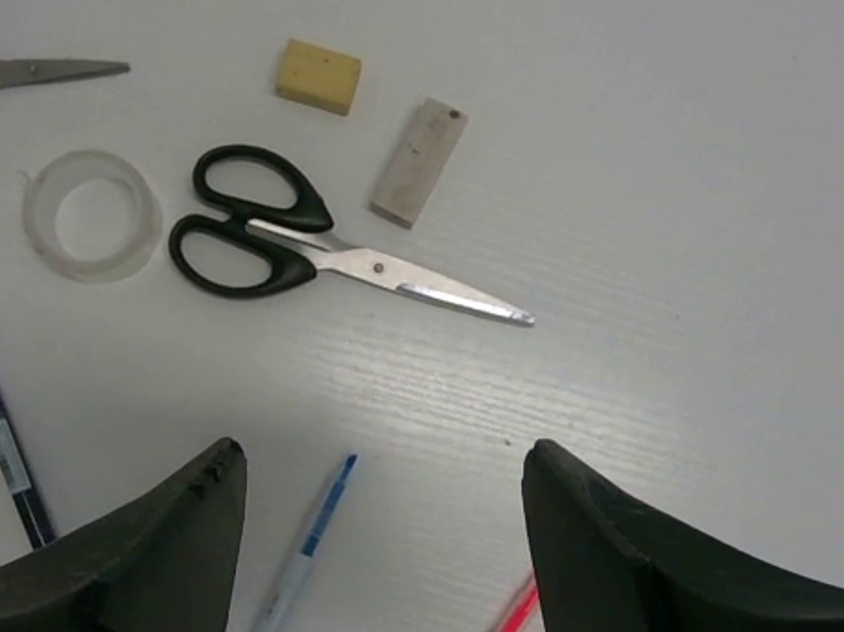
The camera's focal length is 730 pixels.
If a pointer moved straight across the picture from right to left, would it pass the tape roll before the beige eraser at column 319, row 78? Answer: no
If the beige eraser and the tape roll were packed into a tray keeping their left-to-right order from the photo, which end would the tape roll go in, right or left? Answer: left
